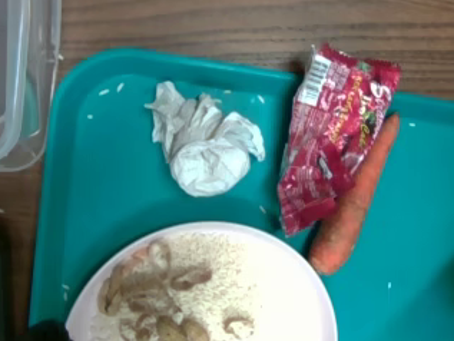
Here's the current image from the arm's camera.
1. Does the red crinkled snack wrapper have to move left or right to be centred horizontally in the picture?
Left
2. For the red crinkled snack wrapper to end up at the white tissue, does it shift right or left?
Left
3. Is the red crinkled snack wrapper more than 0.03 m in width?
Yes
